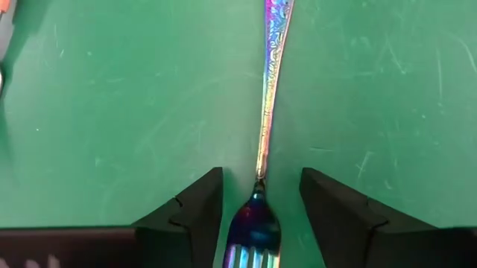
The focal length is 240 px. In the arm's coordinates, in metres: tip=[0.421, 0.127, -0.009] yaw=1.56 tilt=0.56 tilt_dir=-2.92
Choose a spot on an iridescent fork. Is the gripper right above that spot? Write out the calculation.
Iridescent fork: at (270, 88)
Where the gripper would land: (263, 178)
Gap right in the image ≈ 0.005 m
Gap up in the image ≈ 0.038 m
Image right, in the arm's axes = (cos(yaw), sin(yaw)) = (cos(1.56), sin(1.56)) = (0.011, 1.000)
Image up, in the arm's axes = (-sin(yaw), cos(yaw)) = (-1.000, 0.011)
Move = gap right × image right + gap up × image up = 0.005 × (0.011, 1.000) + 0.038 × (-1.000, 0.011) = (-0.038, 0.005) m
Target = tip + move = (0.421, 0.127) + (-0.038, 0.005) = (0.383, 0.132) m
Distance to move = √((-0.038)² + 0.005²) = 0.038 m
Lined up (within 0.02 m)? 0.038 ≥ 0.02, so no
